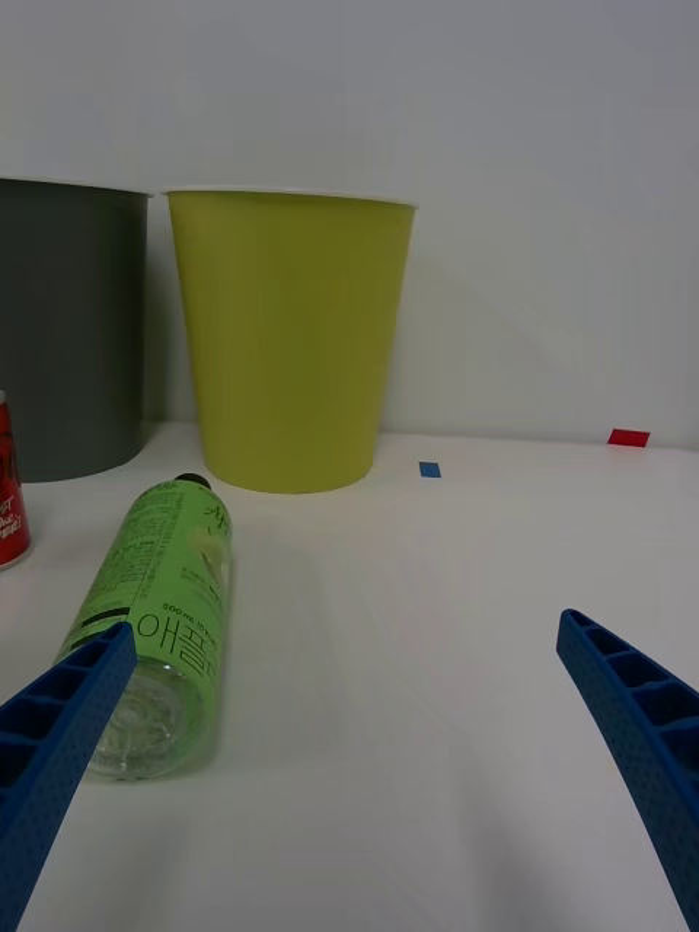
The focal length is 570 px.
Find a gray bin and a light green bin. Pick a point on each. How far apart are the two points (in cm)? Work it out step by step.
Gray bin: pixel (67, 326), depth ≈ 43.6 cm
Light green bin: pixel (290, 335), depth ≈ 42.1 cm
Offset in the image plane ≈ 17.3 cm
Depth offset = 43.6 - 42.1 = 1.5 cm
Total distance = sqrt(offset in the image plane^2 + depth offset^2) = sqrt(17.3^2 + 1.5^2) = 17.4 cm
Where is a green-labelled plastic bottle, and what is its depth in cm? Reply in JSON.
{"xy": [159, 610], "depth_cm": 22.4}
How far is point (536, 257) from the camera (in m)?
0.576
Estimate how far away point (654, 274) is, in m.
0.581
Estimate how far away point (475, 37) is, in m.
0.502
